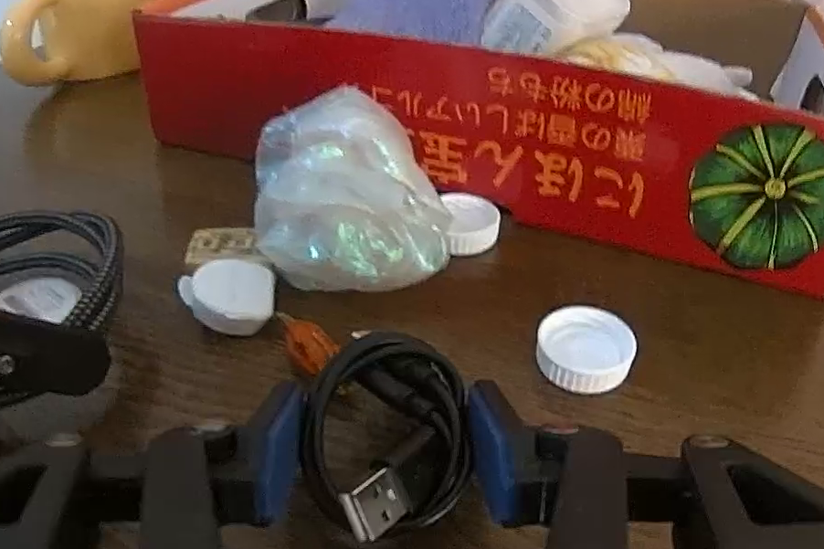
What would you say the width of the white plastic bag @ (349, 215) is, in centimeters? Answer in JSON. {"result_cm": 5.5}
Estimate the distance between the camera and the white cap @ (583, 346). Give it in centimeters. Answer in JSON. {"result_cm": 19.5}
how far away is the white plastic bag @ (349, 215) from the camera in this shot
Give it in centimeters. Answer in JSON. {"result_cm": 20.2}
